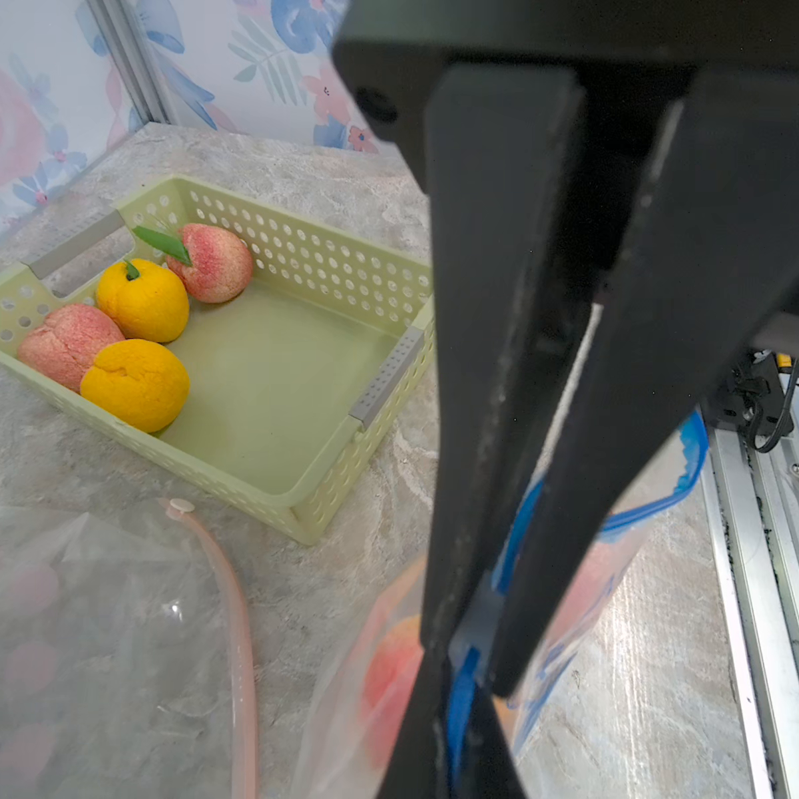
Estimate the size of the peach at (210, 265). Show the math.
Real span ≈ 6.2 cm
Opposite edges: (195, 297), (227, 230)
Span in pixels = √((227 - 195)² + (297 - 230)²) = 74 px
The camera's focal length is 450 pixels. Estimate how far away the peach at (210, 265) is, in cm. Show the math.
Depth = focal length · real span / span in pixels = 450 · 6.2 / 74 = 37.7 cm
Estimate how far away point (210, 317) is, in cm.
41.7
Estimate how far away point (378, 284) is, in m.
0.381
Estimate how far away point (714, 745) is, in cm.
25.4
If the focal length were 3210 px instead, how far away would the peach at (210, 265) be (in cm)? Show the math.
Depth = focal length · real span / span in pixels = 3210 · 6.2 / 74 = 268.9 cm
